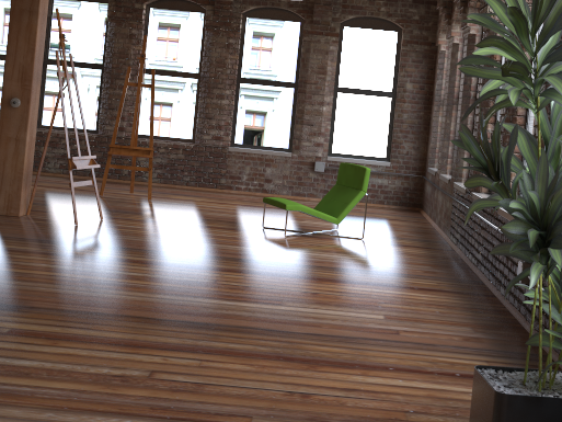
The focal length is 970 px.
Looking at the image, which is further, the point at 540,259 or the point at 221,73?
the point at 221,73

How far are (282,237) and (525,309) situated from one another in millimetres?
3830

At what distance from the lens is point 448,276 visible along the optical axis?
859 centimetres

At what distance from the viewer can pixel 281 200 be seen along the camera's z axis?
1048cm

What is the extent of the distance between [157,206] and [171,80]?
3.34 m

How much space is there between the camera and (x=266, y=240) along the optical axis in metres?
9.86

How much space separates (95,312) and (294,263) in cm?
282

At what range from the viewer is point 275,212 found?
12586 mm

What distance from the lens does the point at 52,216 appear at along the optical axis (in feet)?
33.6

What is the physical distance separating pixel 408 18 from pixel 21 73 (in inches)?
256

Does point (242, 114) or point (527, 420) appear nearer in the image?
point (527, 420)

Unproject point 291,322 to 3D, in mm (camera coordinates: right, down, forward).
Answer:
(73, 697, 6215)

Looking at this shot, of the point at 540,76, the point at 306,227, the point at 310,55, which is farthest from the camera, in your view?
the point at 310,55

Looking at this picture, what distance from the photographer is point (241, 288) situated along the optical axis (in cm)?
720

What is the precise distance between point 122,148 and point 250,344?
751 cm

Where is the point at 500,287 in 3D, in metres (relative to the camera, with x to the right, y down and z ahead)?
(1.76, 0.61, 7.79)

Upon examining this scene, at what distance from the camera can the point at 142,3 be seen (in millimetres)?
14434

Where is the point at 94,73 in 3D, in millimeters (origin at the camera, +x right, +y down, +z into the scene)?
(-2822, -2082, 14777)

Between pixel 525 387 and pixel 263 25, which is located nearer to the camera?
pixel 525 387

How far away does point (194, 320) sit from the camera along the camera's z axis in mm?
6047

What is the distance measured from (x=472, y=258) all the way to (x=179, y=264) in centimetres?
296

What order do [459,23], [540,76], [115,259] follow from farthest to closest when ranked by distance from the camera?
[459,23], [115,259], [540,76]

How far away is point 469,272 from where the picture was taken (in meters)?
8.95
